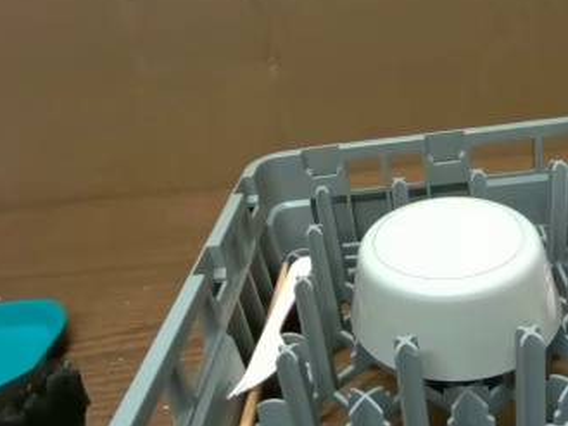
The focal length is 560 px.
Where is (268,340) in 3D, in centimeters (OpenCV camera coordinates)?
(-0.8, 7.6, 34.3)

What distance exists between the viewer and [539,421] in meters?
0.241

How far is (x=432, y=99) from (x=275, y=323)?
328 mm

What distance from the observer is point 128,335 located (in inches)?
17.63

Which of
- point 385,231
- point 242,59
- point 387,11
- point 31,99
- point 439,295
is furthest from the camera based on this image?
point 31,99

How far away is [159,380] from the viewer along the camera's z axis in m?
0.243

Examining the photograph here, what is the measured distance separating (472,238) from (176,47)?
42.1 centimetres

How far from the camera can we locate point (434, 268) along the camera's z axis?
0.274 meters

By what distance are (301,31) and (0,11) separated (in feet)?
1.058

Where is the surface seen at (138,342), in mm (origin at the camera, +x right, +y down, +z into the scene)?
(-106, 96, 438)

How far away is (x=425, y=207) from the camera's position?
32.5 centimetres

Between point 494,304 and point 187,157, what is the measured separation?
0.469m

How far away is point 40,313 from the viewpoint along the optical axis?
48.4 centimetres

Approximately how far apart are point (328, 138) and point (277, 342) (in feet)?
1.060

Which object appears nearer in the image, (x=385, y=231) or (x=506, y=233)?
(x=506, y=233)

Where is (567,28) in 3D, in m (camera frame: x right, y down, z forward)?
(0.277, -0.181, 0.512)

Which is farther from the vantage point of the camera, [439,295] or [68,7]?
[68,7]

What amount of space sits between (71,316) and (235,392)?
23.7 cm

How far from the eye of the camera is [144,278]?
521mm

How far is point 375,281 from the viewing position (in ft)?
0.944

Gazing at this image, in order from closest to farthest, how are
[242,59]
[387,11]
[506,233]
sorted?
[506,233], [387,11], [242,59]

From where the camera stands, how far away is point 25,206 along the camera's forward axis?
74.1 centimetres

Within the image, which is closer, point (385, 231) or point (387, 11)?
point (385, 231)
